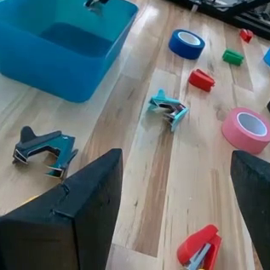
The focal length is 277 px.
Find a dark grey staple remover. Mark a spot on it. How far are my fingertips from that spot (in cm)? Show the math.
Where the fingertips would meet: at (178, 167), depth: about 11.0 cm
Dark grey staple remover: at (45, 146), depth: about 23.7 cm
Ahead = object depth - fingertip depth = 23.7 - 11.0 = 12.7 cm
Right of the fingertips: about -10.3 cm
Down from the fingertips: about 0.5 cm
Total distance = sqrt(ahead^2 + right^2 + down^2) = sqrt(12.7^2 + (-10.3)^2 + 0.5^2) = 16.4 cm
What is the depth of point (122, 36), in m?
0.34
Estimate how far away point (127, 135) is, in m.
0.30
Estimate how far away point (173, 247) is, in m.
0.23
